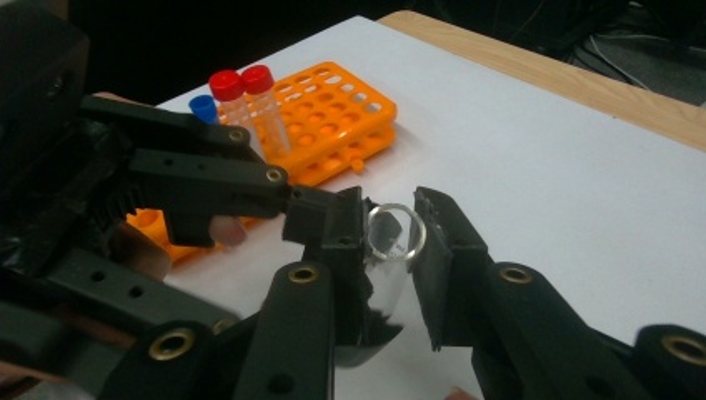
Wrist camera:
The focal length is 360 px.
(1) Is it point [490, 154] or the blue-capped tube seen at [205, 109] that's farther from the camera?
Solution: My answer is point [490, 154].
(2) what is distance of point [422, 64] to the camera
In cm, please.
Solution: Estimated at 45.1 cm.
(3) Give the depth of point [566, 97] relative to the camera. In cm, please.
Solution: Roughly 40.6 cm.
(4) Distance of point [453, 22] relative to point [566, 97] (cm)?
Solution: I'd say 121.7 cm.
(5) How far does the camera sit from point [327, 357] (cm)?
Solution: Depth: 5.2 cm.
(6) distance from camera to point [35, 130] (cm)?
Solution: 8.8 cm or so.
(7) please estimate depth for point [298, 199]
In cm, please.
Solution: About 13.6 cm from the camera.
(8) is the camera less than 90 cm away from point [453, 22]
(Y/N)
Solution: N
